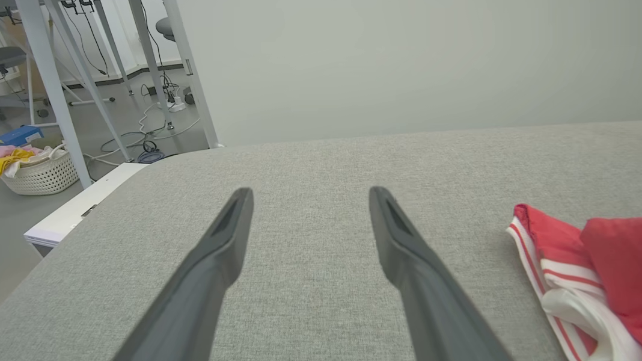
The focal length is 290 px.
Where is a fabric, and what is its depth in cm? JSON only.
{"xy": [607, 356], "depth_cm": 14.9}
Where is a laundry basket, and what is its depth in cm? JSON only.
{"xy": [46, 177], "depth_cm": 110.8}
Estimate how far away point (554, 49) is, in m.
0.528
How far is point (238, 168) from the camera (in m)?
0.404
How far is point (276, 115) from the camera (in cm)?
69.6
